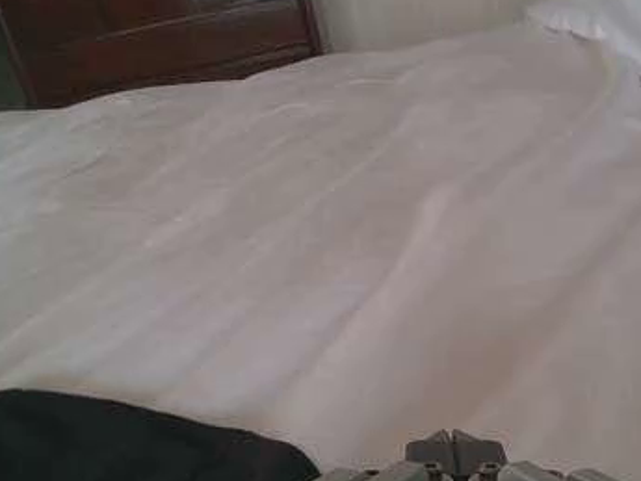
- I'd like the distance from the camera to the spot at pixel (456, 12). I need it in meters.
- 3.148 m
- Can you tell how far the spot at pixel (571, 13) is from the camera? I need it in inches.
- 42.5 in
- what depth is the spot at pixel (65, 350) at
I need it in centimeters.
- 45.0 cm
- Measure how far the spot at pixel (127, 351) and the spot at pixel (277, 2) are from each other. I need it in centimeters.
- 250.9 cm
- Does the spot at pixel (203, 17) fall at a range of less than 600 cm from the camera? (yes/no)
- yes
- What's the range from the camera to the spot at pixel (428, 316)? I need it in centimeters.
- 38.5 cm
